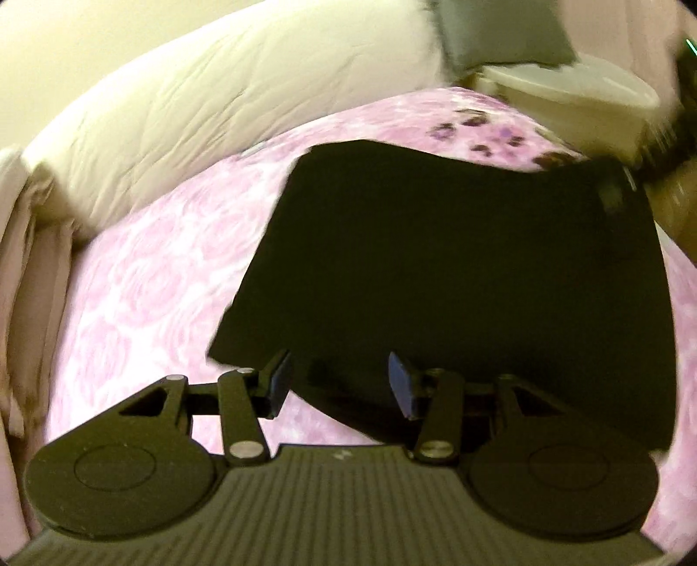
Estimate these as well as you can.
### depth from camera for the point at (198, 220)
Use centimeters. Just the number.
44.7

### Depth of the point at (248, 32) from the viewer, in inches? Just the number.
16.6

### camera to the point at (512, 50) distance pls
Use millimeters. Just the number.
531

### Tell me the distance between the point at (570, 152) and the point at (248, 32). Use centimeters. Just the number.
55.9

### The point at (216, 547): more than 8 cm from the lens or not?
no

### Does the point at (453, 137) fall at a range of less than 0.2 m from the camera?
no

